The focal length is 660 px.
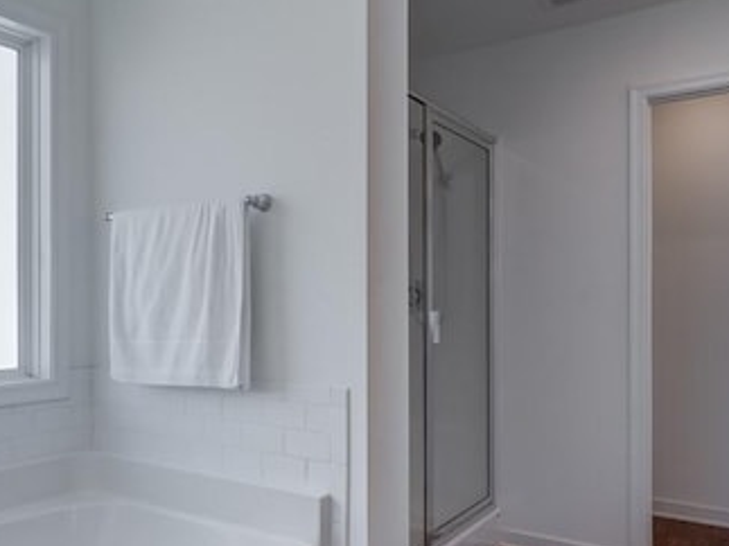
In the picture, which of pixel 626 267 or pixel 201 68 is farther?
pixel 626 267

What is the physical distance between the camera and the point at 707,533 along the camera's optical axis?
350cm

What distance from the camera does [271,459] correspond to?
187 cm

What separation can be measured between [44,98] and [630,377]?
2.63 m

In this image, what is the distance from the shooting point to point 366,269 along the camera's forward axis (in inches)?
68.8

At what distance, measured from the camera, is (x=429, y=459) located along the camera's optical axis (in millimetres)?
2661

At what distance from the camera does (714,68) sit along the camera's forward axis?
9.75 feet

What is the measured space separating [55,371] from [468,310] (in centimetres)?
182

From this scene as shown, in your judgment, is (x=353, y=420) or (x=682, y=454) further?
(x=682, y=454)

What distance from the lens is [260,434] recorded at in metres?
1.89

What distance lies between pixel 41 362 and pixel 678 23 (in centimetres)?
291

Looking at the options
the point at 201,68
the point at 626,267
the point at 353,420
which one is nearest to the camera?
the point at 353,420

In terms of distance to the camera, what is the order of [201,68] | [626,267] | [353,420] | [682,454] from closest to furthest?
1. [353,420]
2. [201,68]
3. [626,267]
4. [682,454]

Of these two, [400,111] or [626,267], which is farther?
[626,267]

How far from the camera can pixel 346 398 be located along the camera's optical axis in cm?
176

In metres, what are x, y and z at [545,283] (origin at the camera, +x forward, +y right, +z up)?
(3.23, 0.82, -0.06)

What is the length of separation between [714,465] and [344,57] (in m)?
3.07

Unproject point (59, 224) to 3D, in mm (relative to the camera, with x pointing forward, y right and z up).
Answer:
(2194, -1074, 170)

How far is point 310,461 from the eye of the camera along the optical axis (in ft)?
5.91

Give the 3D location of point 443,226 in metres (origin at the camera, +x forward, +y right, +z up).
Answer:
(2.88, 0.32, 0.19)

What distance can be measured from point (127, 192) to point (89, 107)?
388 mm

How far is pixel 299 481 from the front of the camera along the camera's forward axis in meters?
1.82

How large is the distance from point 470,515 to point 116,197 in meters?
2.04
